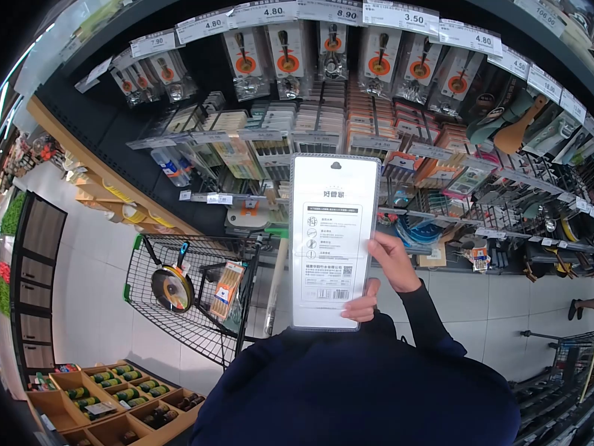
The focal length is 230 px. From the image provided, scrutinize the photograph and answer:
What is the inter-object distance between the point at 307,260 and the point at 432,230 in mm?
1109

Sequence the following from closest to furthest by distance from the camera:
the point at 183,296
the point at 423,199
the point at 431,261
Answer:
1. the point at 423,199
2. the point at 183,296
3. the point at 431,261

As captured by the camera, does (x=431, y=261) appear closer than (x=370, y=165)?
No

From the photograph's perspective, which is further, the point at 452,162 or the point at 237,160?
the point at 237,160

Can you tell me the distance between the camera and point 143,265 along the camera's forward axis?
1054mm

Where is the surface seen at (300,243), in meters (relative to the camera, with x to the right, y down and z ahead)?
(0.006, 0.032, 0.358)

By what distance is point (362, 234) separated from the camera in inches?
13.44

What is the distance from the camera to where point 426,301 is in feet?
1.155

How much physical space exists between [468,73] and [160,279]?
1.541 m

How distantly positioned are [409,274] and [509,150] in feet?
1.541

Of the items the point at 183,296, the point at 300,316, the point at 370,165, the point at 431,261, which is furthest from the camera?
the point at 431,261

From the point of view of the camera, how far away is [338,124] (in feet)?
1.738

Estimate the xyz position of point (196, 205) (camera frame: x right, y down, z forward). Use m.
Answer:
(-0.483, -0.084, 1.030)

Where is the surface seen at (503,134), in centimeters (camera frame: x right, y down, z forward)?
(50.6, -23.5, 36.9)

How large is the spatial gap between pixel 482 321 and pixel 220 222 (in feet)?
7.065

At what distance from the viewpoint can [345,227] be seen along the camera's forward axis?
1.119 ft

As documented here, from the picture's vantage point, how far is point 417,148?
0.423 m

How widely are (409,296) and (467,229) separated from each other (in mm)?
1173

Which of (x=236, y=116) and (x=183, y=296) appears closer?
(x=236, y=116)

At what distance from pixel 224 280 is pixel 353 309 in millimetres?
971

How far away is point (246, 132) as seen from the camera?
1.580 ft

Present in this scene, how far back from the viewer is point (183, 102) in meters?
0.653

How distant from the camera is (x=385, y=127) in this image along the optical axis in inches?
20.99
